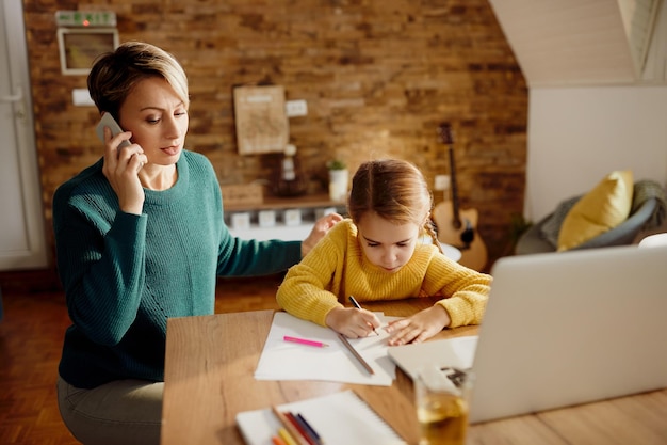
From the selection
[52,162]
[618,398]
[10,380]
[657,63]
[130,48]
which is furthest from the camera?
[52,162]

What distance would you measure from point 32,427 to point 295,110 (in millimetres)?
2540

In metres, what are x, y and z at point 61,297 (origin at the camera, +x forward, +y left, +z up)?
(3.98, 1.77, -0.48)

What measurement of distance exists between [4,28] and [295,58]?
5.99 feet

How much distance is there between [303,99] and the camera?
4207 mm

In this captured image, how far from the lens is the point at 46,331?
341cm

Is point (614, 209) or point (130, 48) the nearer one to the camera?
point (130, 48)

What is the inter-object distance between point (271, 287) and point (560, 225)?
6.26 ft

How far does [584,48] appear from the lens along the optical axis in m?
3.73

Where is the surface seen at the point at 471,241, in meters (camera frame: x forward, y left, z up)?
(4.16, -0.94, -0.13)

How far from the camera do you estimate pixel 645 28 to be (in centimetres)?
337

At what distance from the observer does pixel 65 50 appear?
12.6 feet

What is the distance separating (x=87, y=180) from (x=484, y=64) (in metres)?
3.63

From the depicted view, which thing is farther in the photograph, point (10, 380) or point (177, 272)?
point (10, 380)

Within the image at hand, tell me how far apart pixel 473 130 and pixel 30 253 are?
3.19 meters

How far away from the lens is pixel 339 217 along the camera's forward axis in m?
1.59

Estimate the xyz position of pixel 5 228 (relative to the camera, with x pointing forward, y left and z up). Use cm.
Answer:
(403, 215, -4)

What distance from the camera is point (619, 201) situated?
10.5 feet

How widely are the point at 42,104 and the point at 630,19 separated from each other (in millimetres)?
3524

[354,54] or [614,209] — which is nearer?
[614,209]

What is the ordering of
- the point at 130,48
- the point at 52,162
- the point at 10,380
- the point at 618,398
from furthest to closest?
the point at 52,162 → the point at 10,380 → the point at 130,48 → the point at 618,398

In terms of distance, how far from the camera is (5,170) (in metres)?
3.96

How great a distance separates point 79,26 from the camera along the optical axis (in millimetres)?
3818
